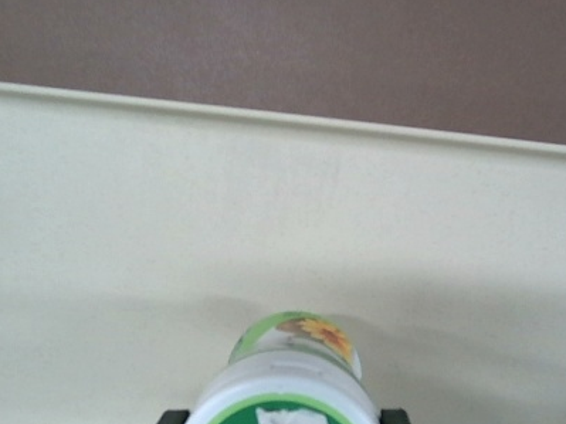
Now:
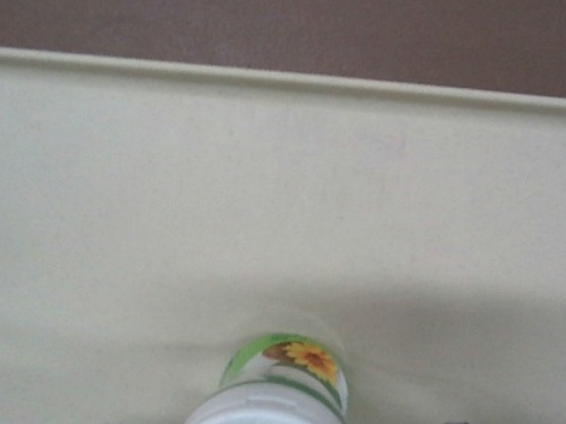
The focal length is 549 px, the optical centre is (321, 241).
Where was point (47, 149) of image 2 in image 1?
[26, 168]
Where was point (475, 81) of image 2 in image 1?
[402, 116]
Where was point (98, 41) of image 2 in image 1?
[71, 74]
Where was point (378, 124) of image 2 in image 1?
[315, 152]
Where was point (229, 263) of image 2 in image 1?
[184, 271]
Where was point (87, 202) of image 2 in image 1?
[61, 215]
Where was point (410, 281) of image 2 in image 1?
[342, 290]
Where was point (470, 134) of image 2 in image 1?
[396, 162]
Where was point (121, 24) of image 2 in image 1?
[91, 60]
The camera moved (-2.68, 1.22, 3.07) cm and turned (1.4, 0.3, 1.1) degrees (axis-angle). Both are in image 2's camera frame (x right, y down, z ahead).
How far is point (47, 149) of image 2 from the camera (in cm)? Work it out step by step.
Match in image 1: (26, 168)
Lens distortion: small
With the camera's turn undone = (26, 168) rotated by (-1.4, -0.3, -1.1) degrees = (22, 187)
Parallax in y = 187 - 149 = 38 px
Pixels from centre = 187 - 241 = -54 px
Depth = (focal length * move down - pixels from centre * move ahead) / parallax = (549 * 1.22 - (-54) * 3.07) / 38 = (669.78 - (-165.78)) / 38 = 835.56 / 38 = 22.0 cm
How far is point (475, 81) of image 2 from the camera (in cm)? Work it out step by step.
Match in image 1: (402, 116)
Lens distortion: small
With the camera's turn undone = (402, 116) rotated by (-1.4, -0.3, -1.1) degrees = (396, 129)
Parallax in x = 396 - 475 = -79 px
Pixels from centre = 396 - 321 = 75 px
Depth = (focal length * move right - pixels from centre * move ahead) / parallax = (549 * (-2.68) - 75 * 3.07) / (-79) = (-1471.32 - 230.25) / (-79) = -1701.57 / (-79) = 21.5 cm
